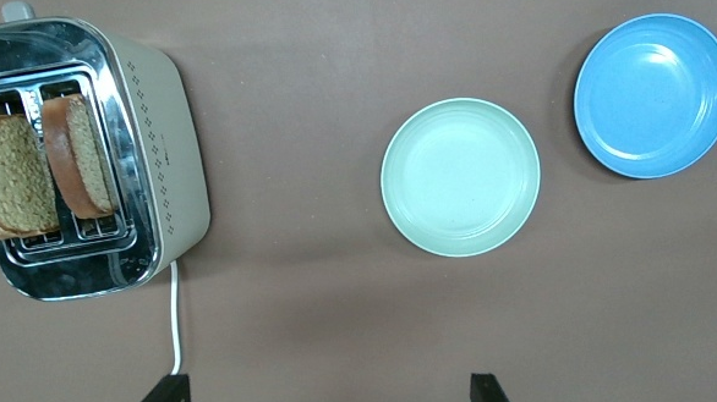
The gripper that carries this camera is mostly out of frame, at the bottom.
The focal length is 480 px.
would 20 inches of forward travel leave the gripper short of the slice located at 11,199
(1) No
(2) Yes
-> (1)
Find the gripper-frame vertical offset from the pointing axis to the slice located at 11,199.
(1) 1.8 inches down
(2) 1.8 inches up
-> (2)
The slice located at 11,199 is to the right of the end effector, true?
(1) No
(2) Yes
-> (1)
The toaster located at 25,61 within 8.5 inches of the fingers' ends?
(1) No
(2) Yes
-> (1)
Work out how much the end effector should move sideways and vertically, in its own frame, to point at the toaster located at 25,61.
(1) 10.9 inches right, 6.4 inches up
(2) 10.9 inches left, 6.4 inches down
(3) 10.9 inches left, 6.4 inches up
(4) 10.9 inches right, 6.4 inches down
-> (3)
